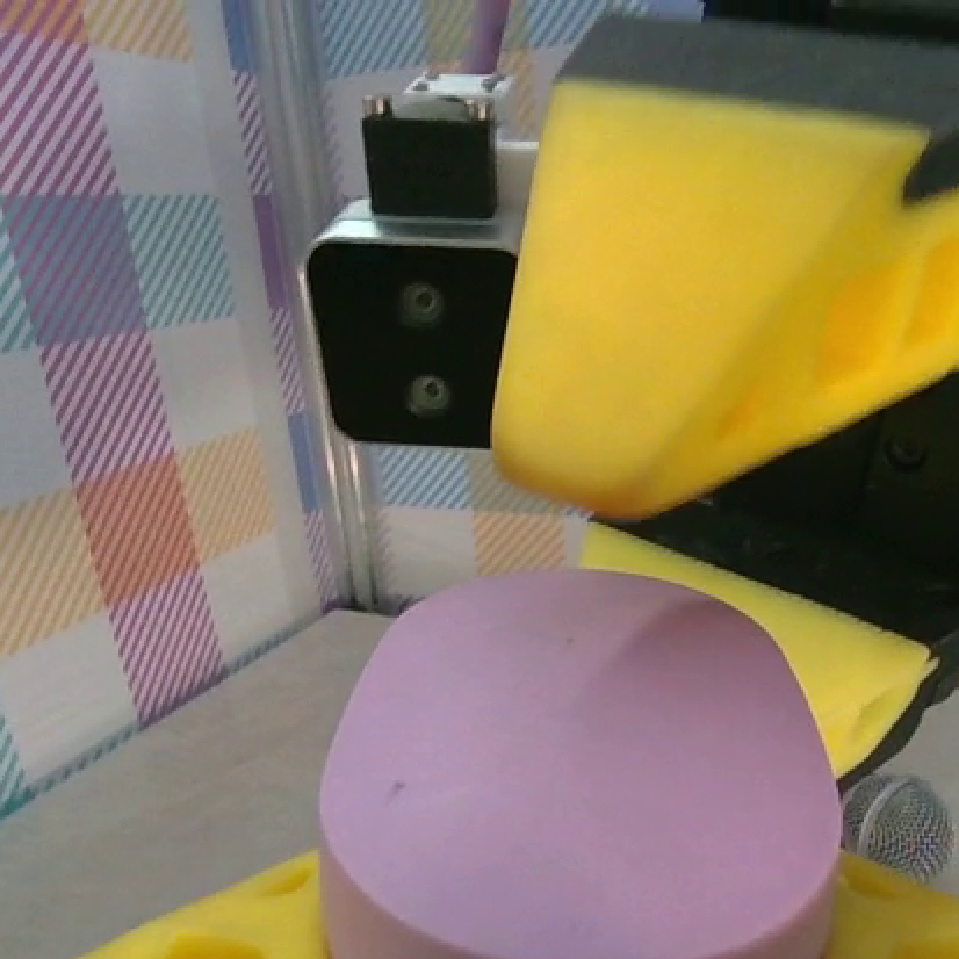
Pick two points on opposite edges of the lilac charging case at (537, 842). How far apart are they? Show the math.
Physical size ≈ 3.5 cm
Edges: (323, 842), (837, 842)
Size in the image = 837 - 323 = 514 px
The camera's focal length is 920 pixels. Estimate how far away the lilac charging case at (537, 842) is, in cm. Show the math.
Distance = focal length * physical size / size in the image = 920 * 3.5 / 514 = 6.3 cm
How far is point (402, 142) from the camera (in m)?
0.16
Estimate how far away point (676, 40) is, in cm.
9.1
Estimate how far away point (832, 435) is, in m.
0.15
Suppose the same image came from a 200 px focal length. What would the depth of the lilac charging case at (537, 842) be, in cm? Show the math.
Distance = focal length * physical size / size in the image = 200 * 3.5 / 514 = 1.4 cm
